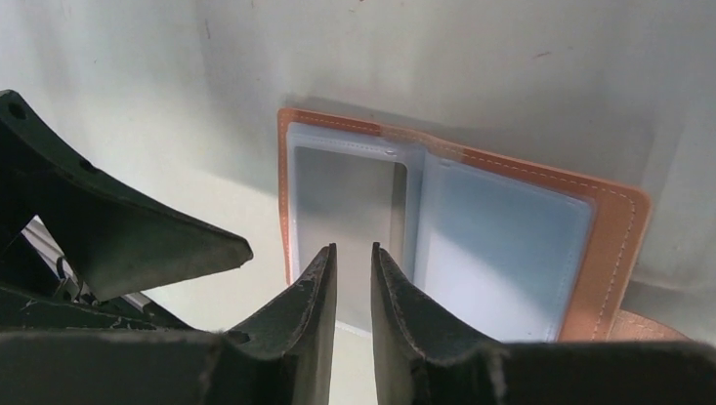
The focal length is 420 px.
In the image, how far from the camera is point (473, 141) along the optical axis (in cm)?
15.5

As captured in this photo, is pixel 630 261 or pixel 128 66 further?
pixel 128 66

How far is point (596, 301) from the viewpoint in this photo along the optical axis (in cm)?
13.5

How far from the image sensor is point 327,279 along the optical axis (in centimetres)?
11.3

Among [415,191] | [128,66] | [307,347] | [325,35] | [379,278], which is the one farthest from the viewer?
[128,66]

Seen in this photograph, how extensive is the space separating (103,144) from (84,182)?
0.22m

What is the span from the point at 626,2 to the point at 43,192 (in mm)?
218

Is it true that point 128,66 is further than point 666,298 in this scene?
Yes

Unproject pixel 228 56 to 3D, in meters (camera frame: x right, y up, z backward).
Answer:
(-0.069, 0.078, -0.225)

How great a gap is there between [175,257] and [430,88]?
0.14m

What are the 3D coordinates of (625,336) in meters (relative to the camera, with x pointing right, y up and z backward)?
(0.086, -0.043, -0.134)

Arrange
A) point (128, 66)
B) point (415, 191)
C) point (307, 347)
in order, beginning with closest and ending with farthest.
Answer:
point (307, 347) → point (415, 191) → point (128, 66)

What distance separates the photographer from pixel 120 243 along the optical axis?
18.9 centimetres

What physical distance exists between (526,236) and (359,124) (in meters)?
0.09

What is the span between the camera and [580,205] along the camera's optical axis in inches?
5.07

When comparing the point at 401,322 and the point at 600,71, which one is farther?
the point at 600,71

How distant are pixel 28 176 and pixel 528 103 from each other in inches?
7.62

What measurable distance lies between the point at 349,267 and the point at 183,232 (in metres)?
0.08

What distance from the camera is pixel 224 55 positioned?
0.742ft

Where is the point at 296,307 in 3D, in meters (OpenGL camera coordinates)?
(-0.013, -0.023, -0.092)

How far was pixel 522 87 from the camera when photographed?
139mm

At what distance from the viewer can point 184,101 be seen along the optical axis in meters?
0.26

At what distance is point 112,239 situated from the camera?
18.7 cm
